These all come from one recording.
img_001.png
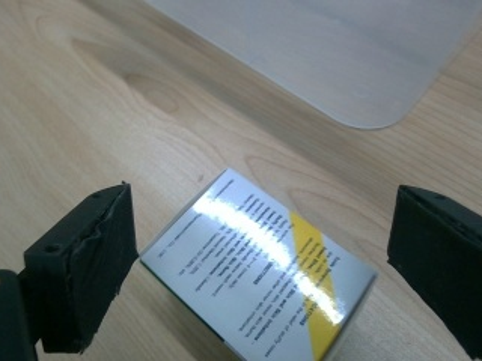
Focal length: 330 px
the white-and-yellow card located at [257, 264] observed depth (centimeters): 10.7
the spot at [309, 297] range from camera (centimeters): 10.2
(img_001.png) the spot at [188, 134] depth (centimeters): 18.1
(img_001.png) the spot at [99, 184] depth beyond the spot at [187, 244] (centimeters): 5.7
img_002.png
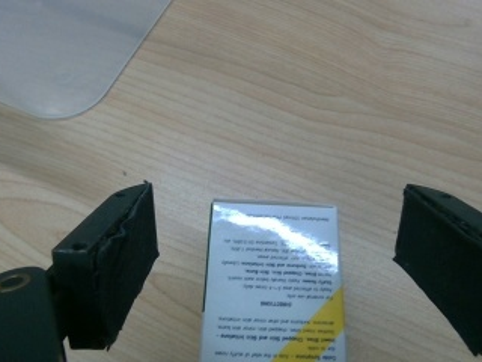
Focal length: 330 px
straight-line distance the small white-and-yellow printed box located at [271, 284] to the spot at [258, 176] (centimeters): 7.2
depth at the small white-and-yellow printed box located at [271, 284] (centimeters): 10.5
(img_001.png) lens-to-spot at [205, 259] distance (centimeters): 10.7
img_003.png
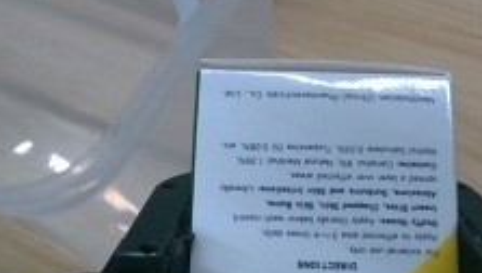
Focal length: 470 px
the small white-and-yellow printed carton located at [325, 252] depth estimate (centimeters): 8.0
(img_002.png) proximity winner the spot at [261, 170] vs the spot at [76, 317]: spot at [76, 317]
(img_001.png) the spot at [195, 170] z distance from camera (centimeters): 17.0
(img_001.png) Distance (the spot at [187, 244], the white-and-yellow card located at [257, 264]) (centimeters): 2.4
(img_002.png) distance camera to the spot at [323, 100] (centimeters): 18.7
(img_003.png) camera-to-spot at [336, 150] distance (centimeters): 8.5
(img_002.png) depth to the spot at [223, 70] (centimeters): 19.3
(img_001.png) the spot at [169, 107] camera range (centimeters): 19.1
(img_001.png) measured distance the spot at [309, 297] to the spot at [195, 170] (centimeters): 9.1
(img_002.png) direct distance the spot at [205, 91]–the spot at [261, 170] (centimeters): 5.8
